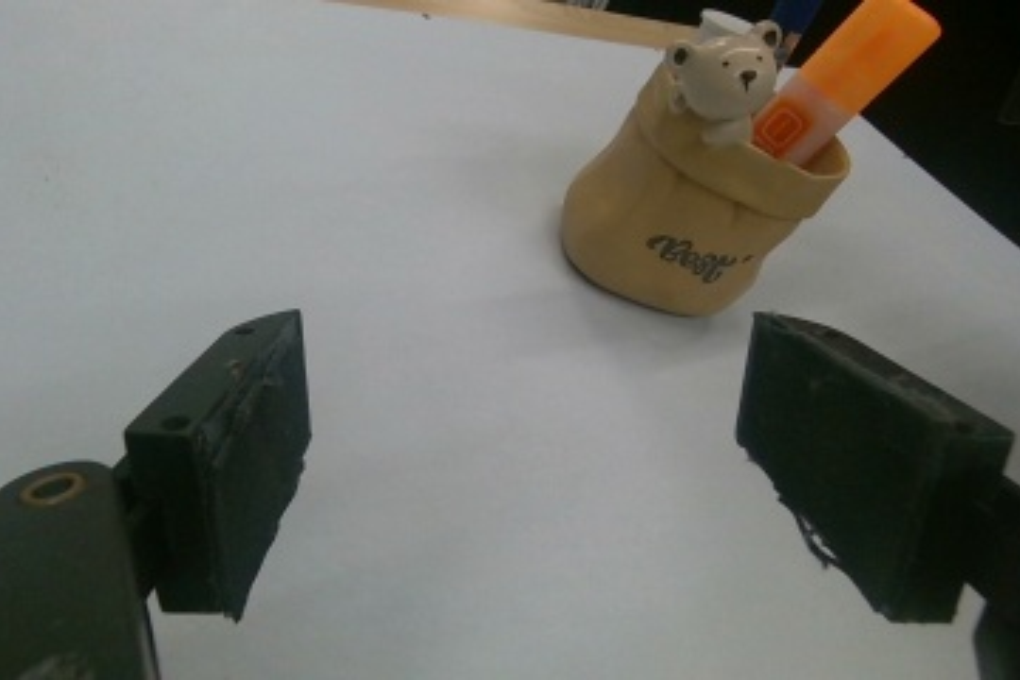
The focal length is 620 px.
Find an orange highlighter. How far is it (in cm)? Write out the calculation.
Pixel: (888, 32)
Opposite edges: (816, 54), (866, 104)
Size in pixels = √((866 - 816)² + (104 - 54)²) = 71 px
Physical size ≈ 2.5 cm
Distance = focal length × physical size / size in pixels = 620 × 2.5 / 71 = 21.8 cm
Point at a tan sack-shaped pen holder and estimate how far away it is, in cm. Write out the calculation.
Pixel: (681, 208)
Opposite edges: (616, 137), (768, 251)
Size in pixels = √((768 - 616)² + (251 - 137)²) = 190 px
Physical size ≈ 7.1 cm
Distance = focal length × physical size / size in pixels = 620 × 7.1 / 190 = 23.2 cm
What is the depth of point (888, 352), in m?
0.299
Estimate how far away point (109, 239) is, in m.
0.189
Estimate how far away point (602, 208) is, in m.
0.236
